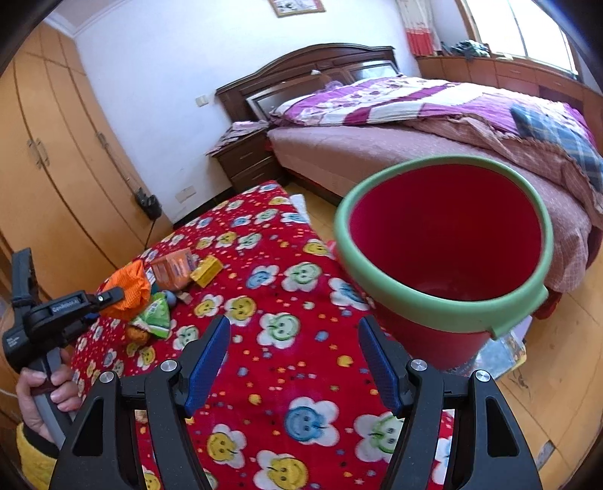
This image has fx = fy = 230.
Need to know if the point at 264,297 is further from the camera than the red bucket at 445,241. (Y/N)
N
Distance of the point at 253,176 from camera < 70cm? (Y/N)
N
Not the pixel distance, the real one: how far is the point at 253,176 from the red bucket at 445,241?
Around 160.4cm, point to point.
How far back from the lens is the point at 244,66?
Its depth is about 146.6cm.
Find the distance between the point at 350,113 and the camera.
About 102.5cm.
I need to know: is the point at 225,384 over 40cm from the camera? (Y/N)
N
Okay, the point at 184,121 versus the point at 334,118: which one's closer to the camera?
Should be the point at 334,118.
